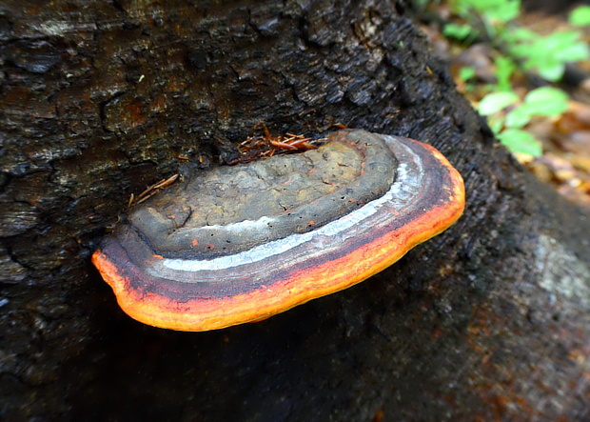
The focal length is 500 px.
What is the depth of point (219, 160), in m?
0.237
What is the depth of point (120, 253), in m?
0.198
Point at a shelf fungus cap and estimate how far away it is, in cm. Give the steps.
Pixel: (278, 230)
Edge pixels: (107, 281), (458, 175)
Apparent span = sqrt((458 - 107)**2 + (281 - 175)**2) = 367 px
Real span ~ 14.3 cm
Depth = focal length * real span / apparent span = 500 * 14.3 / 367 = 19.5 cm
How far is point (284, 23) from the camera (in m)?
0.226
